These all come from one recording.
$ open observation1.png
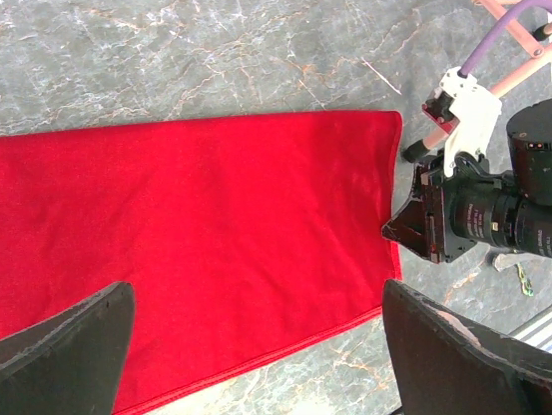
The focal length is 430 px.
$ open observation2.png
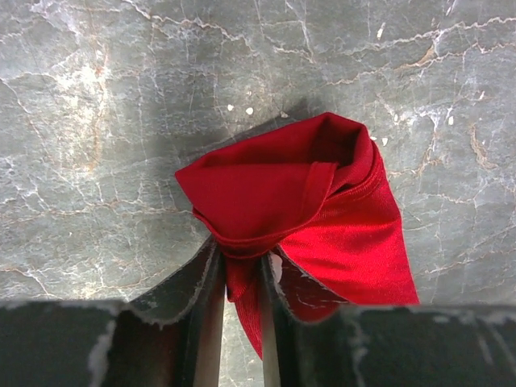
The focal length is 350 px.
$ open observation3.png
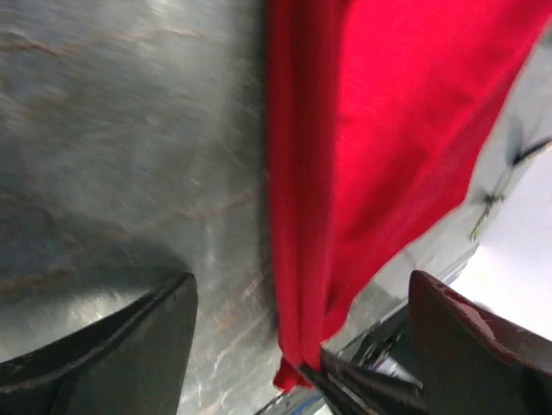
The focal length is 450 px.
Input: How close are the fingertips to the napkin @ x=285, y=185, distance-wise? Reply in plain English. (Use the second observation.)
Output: About 4.3 cm from the napkin @ x=285, y=185.
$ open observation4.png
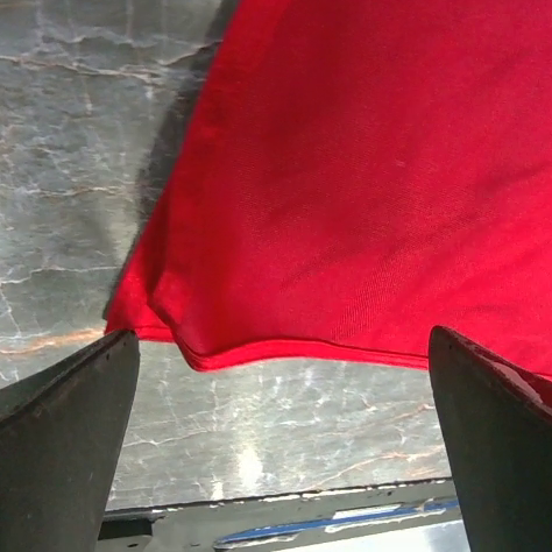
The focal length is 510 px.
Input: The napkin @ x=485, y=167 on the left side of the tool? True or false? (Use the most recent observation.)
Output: False.
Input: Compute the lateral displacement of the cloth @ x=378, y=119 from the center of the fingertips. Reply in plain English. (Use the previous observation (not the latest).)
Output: Around 3.1 cm to the right.
